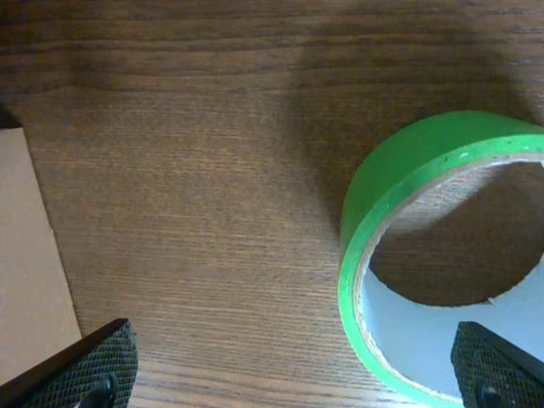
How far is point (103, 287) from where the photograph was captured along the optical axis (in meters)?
0.183

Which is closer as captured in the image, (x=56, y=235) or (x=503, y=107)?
(x=503, y=107)

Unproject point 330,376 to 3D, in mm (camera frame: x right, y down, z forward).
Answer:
(29, 84, 178)

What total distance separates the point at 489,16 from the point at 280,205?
0.326ft

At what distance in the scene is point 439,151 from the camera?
0.092m

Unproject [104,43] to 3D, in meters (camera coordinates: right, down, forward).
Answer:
(-0.063, -0.061, 0.142)

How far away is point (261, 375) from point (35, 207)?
0.131m

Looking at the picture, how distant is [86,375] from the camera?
2.98 inches

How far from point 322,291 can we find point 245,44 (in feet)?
0.346

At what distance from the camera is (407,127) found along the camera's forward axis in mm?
130

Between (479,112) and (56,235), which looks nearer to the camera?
(479,112)

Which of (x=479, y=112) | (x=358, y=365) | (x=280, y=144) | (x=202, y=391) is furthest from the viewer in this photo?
(x=202, y=391)

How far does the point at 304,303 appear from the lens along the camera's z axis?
6.52 inches

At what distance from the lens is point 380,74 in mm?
127

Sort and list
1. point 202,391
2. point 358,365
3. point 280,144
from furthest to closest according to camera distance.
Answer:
1. point 202,391
2. point 358,365
3. point 280,144

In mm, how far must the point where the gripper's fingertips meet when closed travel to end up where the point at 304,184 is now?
67

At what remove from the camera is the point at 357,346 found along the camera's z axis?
108 millimetres

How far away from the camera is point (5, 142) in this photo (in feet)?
0.499

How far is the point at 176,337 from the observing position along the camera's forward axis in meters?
0.186

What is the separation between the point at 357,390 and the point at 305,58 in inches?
6.09

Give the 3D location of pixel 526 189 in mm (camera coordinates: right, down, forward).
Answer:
(96, -5, 131)

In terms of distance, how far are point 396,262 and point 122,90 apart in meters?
0.130

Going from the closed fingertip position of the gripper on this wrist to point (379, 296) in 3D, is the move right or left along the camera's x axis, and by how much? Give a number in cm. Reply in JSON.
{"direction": "right", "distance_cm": 3.7}

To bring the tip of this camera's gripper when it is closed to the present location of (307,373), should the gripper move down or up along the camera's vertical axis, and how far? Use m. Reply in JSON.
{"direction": "down", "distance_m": 0.049}

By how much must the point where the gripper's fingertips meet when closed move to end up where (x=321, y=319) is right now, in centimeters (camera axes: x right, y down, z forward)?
(1.6, 1.8, 7.2)

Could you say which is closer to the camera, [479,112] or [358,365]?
[479,112]
